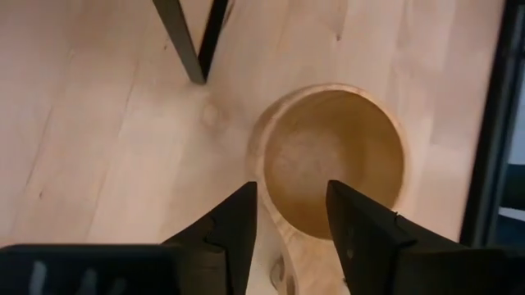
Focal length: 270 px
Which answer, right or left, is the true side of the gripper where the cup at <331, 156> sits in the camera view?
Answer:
right
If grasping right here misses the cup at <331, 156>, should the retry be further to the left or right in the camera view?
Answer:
right
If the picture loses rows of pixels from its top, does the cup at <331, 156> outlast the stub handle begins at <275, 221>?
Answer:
no
